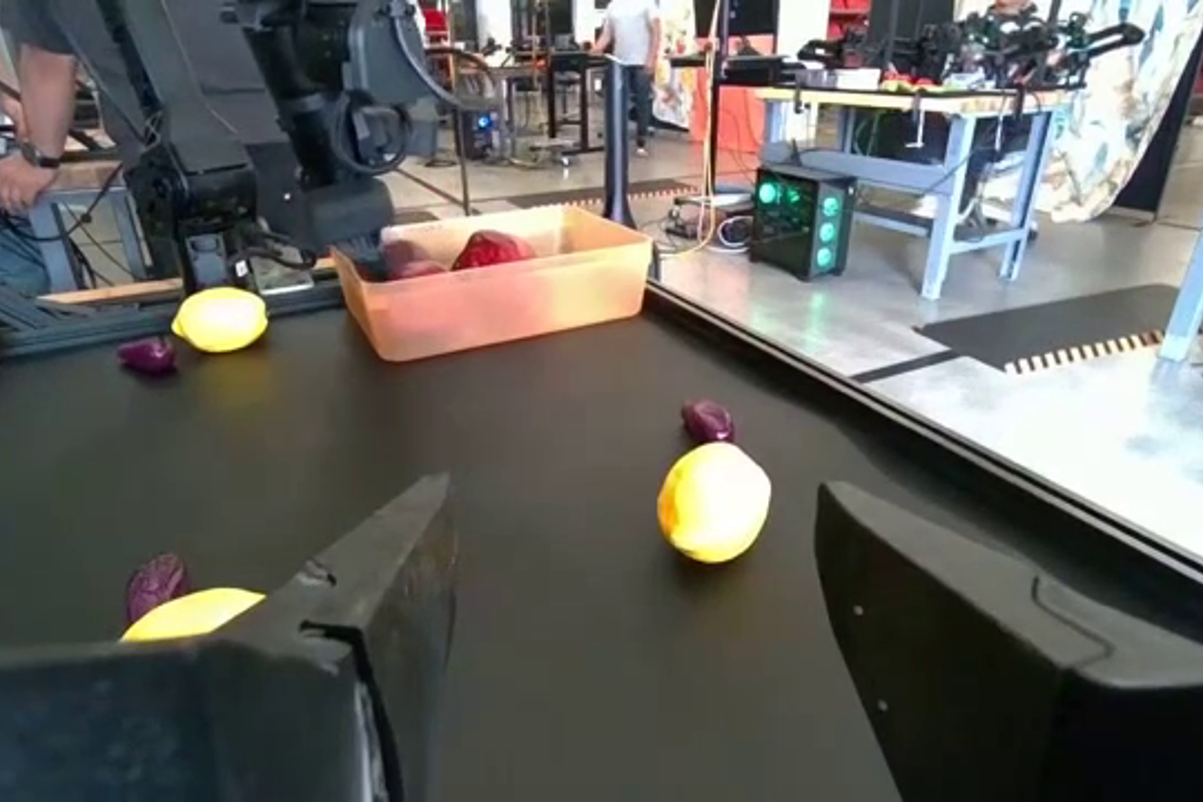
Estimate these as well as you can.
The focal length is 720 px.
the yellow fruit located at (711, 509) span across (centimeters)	5.6
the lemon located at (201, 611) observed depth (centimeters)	26.1
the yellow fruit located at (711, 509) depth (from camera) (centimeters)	33.3
